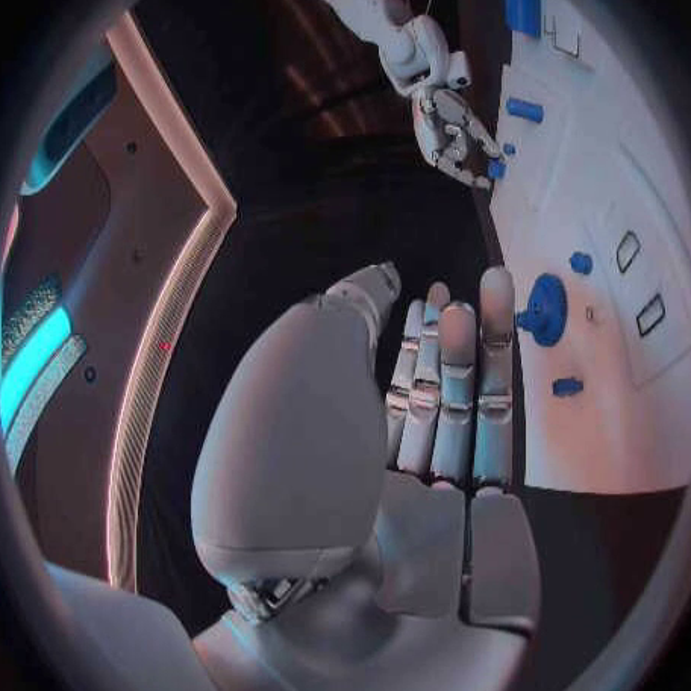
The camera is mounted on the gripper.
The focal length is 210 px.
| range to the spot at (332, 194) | 116.8 cm |
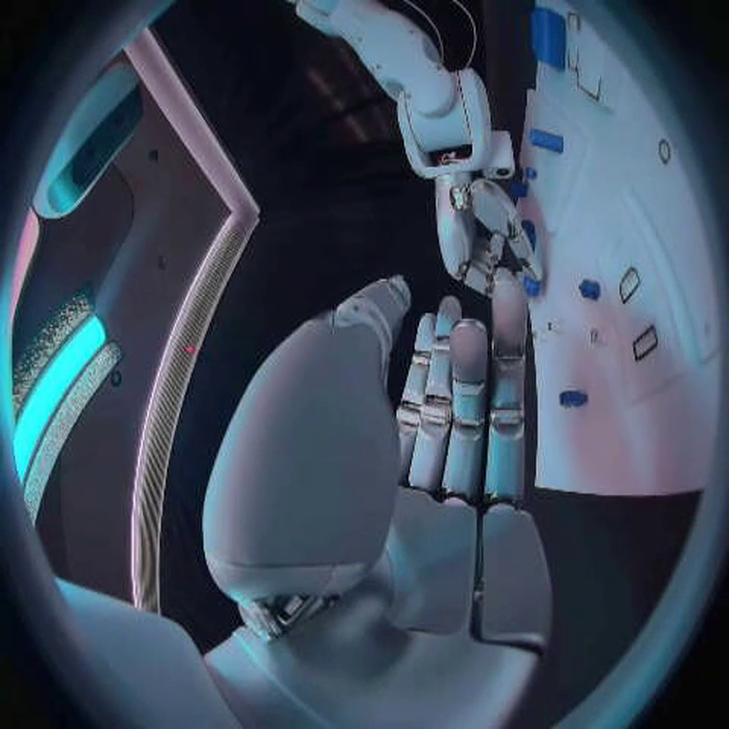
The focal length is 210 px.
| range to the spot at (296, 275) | 110.8 cm |
